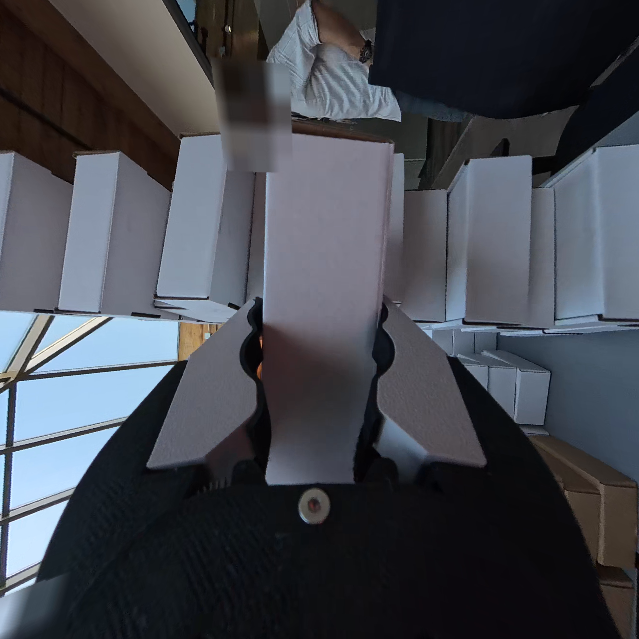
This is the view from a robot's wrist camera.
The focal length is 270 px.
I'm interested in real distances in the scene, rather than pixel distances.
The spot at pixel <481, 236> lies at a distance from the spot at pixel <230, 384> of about 255 mm.
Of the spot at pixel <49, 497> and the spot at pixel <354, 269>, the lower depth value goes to the spot at pixel <354, 269>.
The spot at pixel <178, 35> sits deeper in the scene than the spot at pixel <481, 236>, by 1698 mm.
